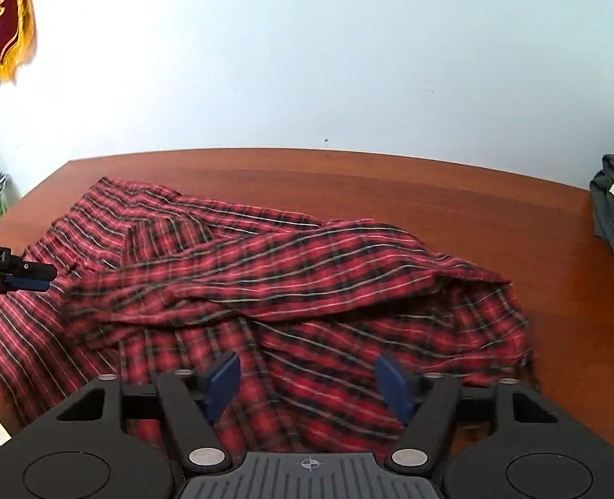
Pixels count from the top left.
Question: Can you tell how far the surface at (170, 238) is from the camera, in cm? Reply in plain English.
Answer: Seen from the camera, the surface at (170, 238) lies at a depth of 43.0 cm.

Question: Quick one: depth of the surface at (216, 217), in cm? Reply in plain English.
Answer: The estimated depth of the surface at (216, 217) from the camera is 48.0 cm.

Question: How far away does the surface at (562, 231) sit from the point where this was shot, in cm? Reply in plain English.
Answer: From where the picture was taken, the surface at (562, 231) is about 39.1 cm away.

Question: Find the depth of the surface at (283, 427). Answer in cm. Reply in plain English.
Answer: The surface at (283, 427) lies at roughly 23.2 cm from the camera.

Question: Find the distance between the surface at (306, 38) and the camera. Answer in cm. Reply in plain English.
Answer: Judging by eye, the surface at (306, 38) is 53.7 cm from the camera.

